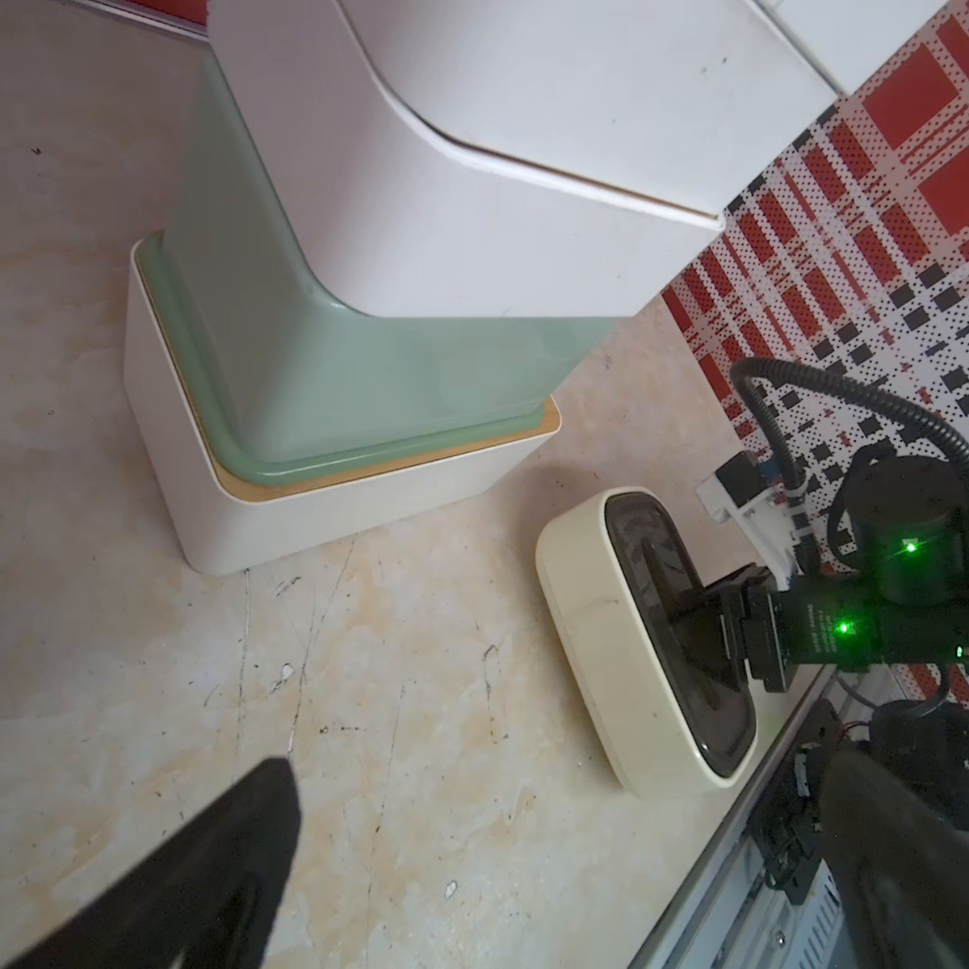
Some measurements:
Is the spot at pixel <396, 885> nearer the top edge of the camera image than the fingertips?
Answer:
no
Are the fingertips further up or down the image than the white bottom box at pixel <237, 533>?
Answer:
down
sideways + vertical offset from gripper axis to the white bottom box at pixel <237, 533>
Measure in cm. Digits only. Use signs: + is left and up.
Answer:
[14.6, -4.4]
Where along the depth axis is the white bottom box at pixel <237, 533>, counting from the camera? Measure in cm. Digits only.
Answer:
24.7
